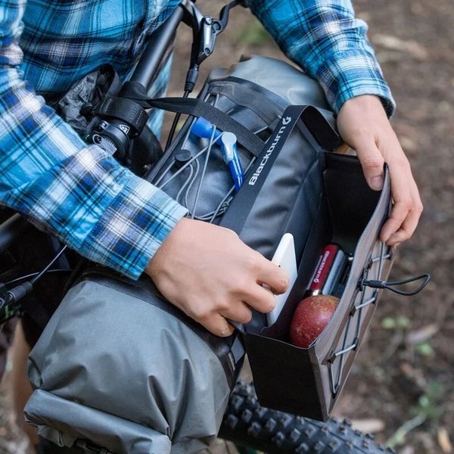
**Compute the depth of the black handlebar bag at <168, 353> in camera coordinates. (Unit: cm) Tell me briefly.**
About 127 cm from the camera.

**Can you tell how far the white smartphone at <290, 268> is from the camera, in cm? Tell me briefly.**
Approximately 141 cm.

**So how far is the spot at <113, 354> from the black handlebar bag at <168, 353>, in cm? Tell me briefly.**
Estimated: 7 cm.

**Would the shirt cuff at <132, 228> be farther from the viewpoint than the spot at <107, 87>?**
No

**How far would I have to move to get from the shirt cuff at <132, 228> to the white smartphone at <290, 268> in a straight line, in cm? Tell me briefly.**
Around 24 cm.

**Camera-to-spot at <11, 259> range, in cm? Tell me briefly.**
Close to 145 cm.

**Estimate depth: the spot at <113, 354>. (Unit: cm) Tell me briefly.**
Approximately 125 cm.

